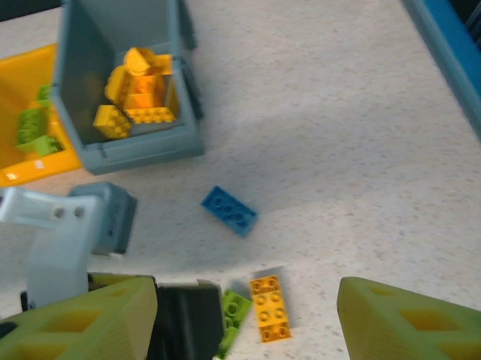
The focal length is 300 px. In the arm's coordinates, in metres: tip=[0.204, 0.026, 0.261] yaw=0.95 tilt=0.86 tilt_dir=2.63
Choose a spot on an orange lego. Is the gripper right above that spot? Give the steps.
Orange lego: at (273, 322)
Spot straight below the gripper: (274, 301)
Error right in the image ≈ -0.002 m
Error up in the image ≈ -0.020 m
Image right, in the arm's axes = (cos(yaw), sin(yaw)) = (cos(0.95), sin(0.95)) = (0.582, 0.813)
Image up, in the arm's axes = (-sin(yaw), cos(yaw)) = (-0.813, 0.582)
Move = error right · image right + error up · image up = -0.002 · (0.582, 0.813) + (-0.020) · (-0.813, 0.582) = (0.015, -0.013) m
Target = tip + move = (0.204, 0.026) + (0.015, -0.013) = (0.219, 0.013) m
Distance to move = √(0.015² + (-0.013)²) = 0.01985 m
Lined up (within 0.02 m)? 0.01985 < 0.02, so yes
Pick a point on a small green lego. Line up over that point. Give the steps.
Small green lego: at (47, 145)
Spot straight below the gripper: (274, 301)
Error right in the image ≈ -0.302 m
Error up in the image ≈ 0.202 m
Image right, in the arm's axes = (cos(yaw), sin(yaw)) = (cos(0.95), sin(0.95)) = (0.582, 0.813)
Image up, in the arm's axes = (-sin(yaw), cos(yaw)) = (-0.813, 0.582)
Move = error right · image right + error up · image up = -0.302 · (0.582, 0.813) + 0.202 · (-0.813, 0.582) = (-0.340, -0.128) m
Target = tip + move = (0.204, 0.026) + (-0.340, -0.128) = (-0.136, -0.102) m
Distance to move = √((-0.340)² + (-0.128)²) = 0.363 m
Already lined up (within 0.02 m)? 0.363 ≥ 0.02, so no
